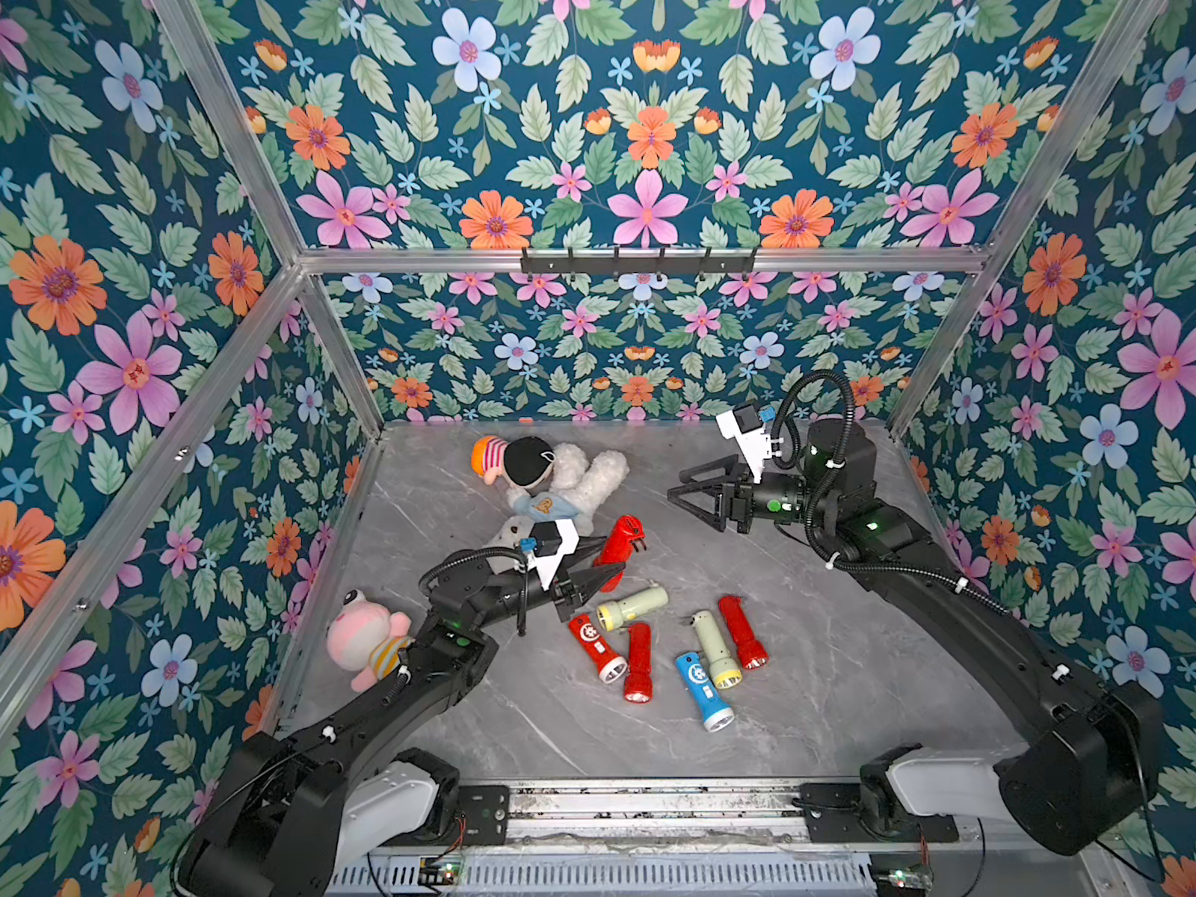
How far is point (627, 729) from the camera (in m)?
0.830
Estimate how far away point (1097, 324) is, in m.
0.759
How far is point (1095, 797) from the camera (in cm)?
40.3
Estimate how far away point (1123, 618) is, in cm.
73.4
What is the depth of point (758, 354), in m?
1.132
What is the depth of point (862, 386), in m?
1.185
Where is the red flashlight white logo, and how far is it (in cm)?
(611, 668), 84.4 cm
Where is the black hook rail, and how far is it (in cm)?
(568, 265), 93.5 cm
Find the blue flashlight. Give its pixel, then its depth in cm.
(717, 717), 79.6 cm
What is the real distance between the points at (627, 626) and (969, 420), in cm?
75.2
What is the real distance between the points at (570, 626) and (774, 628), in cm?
34.3
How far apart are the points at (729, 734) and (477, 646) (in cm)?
42.5
